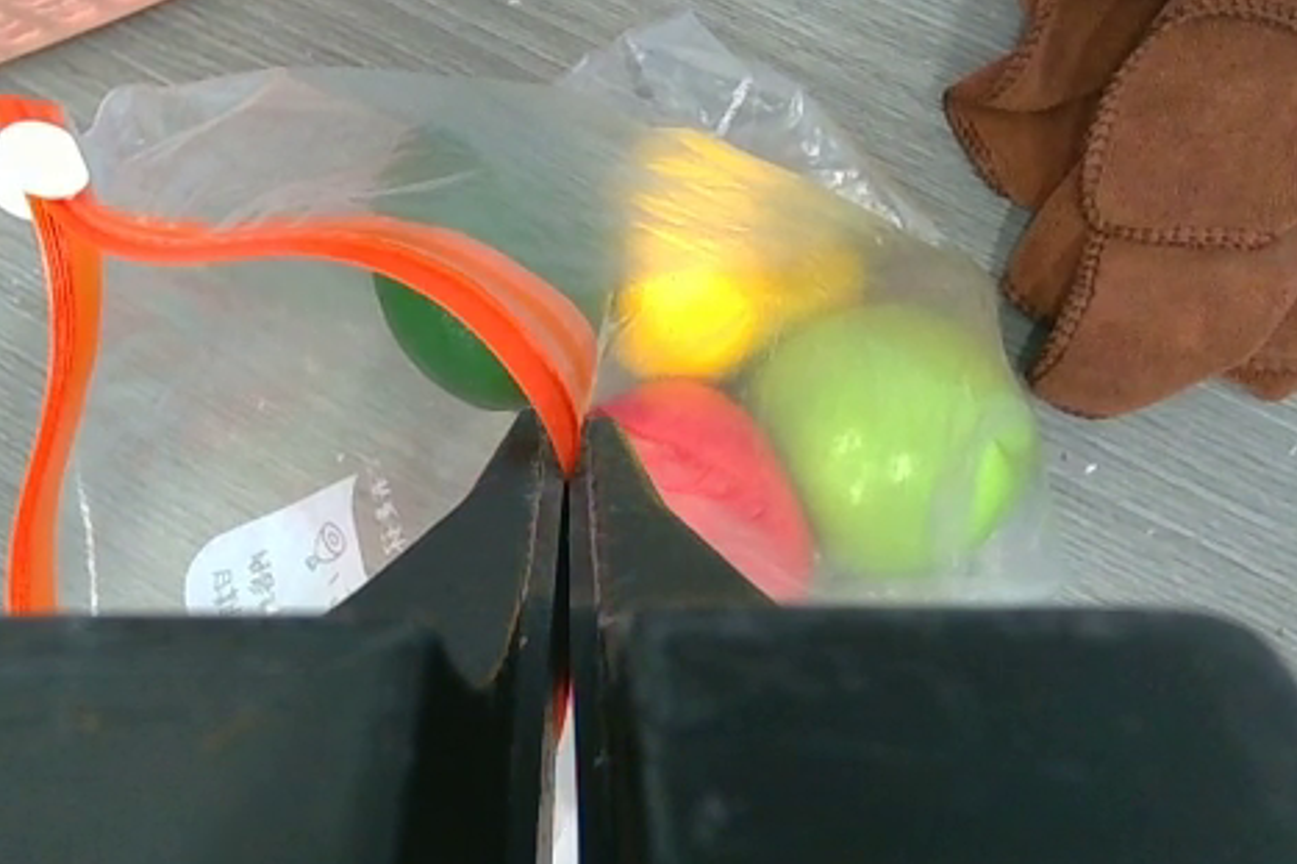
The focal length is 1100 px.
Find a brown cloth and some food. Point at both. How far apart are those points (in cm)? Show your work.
Brown cloth: at (1237, 112), depth ≈ 30.6 cm
Food: at (895, 420), depth ≈ 28.8 cm
Difference in the image plane ≈ 13.4 cm
Depth difference = 30.6 - 28.8 = 1.8 cm
Straight-line distance = √(difference in the image plane² + depth difference²) = √(13.4² + 1.8²) = 13.5 cm
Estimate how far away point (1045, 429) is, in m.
0.352
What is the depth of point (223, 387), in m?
0.388
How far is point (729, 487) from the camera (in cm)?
28.8
